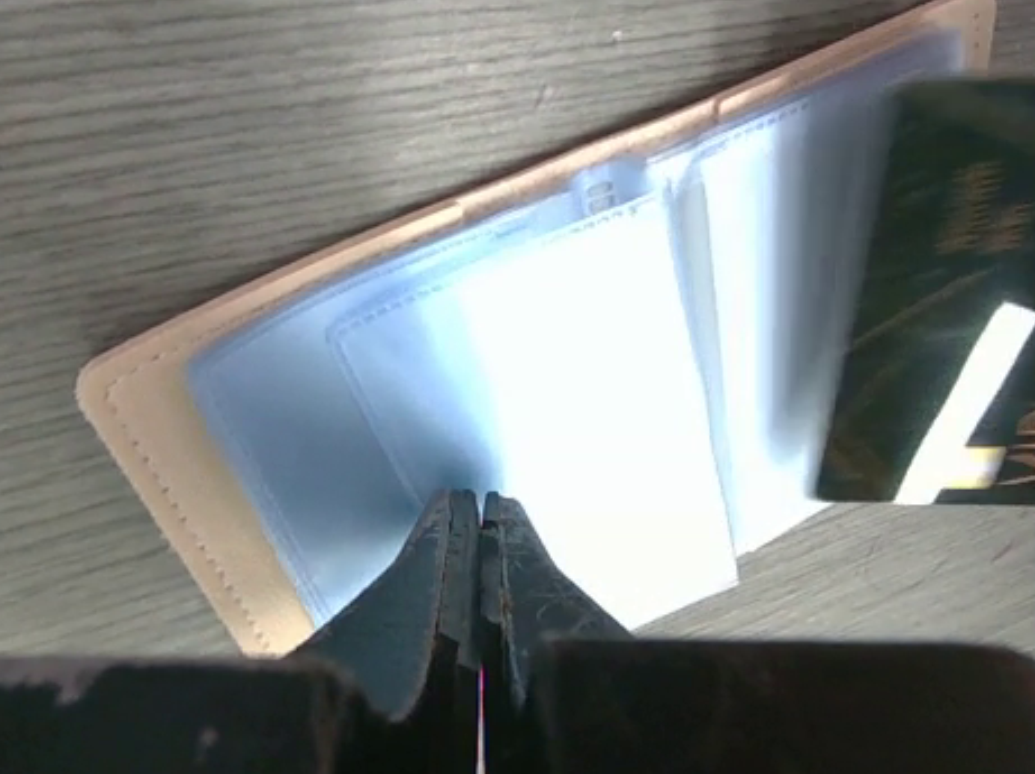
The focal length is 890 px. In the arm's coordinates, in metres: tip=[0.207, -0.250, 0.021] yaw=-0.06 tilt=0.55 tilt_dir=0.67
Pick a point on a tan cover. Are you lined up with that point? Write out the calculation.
Tan cover: at (138, 404)
Going straight down, the gripper lands at: (456, 485)
Gap right in the image ≈ -0.049 m
Gap up in the image ≈ 0.029 m
Image right, in the arm's axes = (cos(yaw), sin(yaw)) = (cos(-0.06), sin(-0.06)) = (0.998, -0.060)
Image up, in the arm's axes = (-sin(yaw), cos(yaw)) = (0.060, 0.998)
Move = gap right * image right + gap up * image up = -0.049 * (0.998, -0.060) + 0.029 * (0.060, 0.998) = (-0.047, 0.032) m
New position = tip + move = (0.207, -0.250) + (-0.047, 0.032) = (0.160, -0.218) m
Distance to move = sqrt((-0.047)^2 + 0.032^2) = 0.057 m
Lined up (within 0.02 m)? 0.057 >= 0.02, so no
